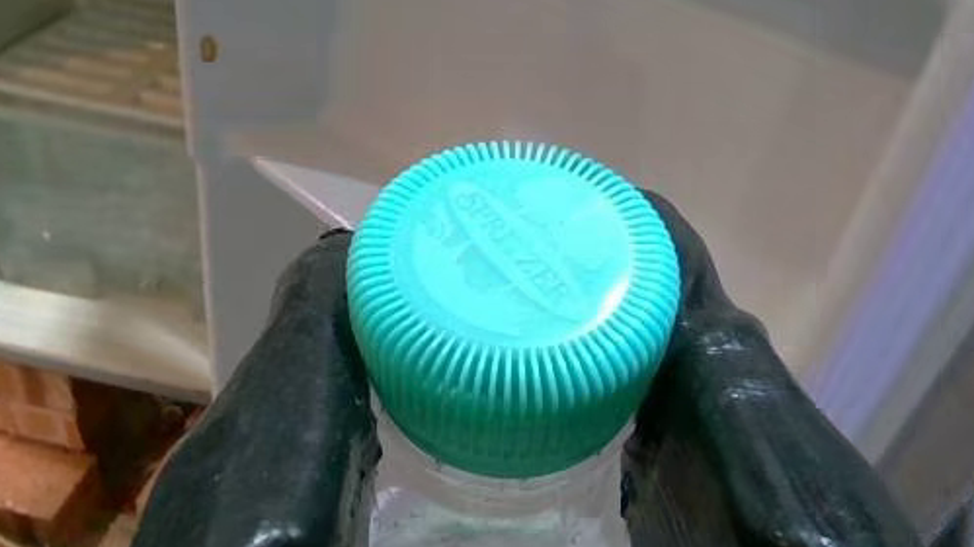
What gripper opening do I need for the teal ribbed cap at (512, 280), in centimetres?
3.0cm
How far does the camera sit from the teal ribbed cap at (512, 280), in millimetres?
75mm
